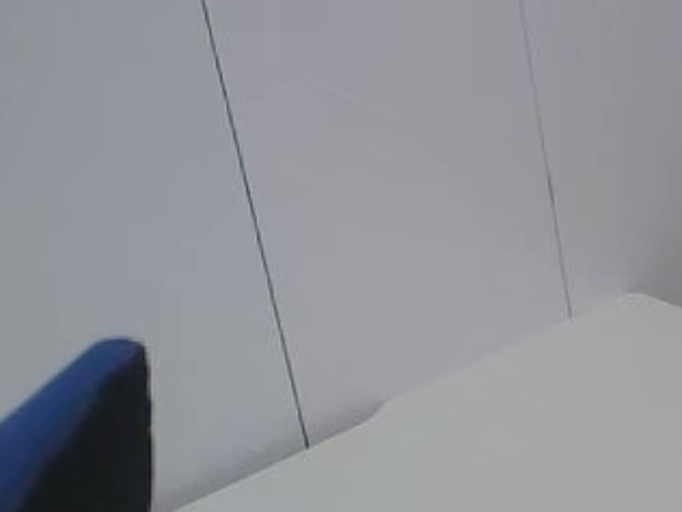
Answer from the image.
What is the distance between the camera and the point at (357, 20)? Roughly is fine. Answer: 4 feet
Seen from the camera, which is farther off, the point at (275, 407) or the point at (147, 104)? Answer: The point at (275, 407)
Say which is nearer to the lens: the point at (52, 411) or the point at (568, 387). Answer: The point at (52, 411)
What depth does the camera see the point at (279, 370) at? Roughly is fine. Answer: 4 feet
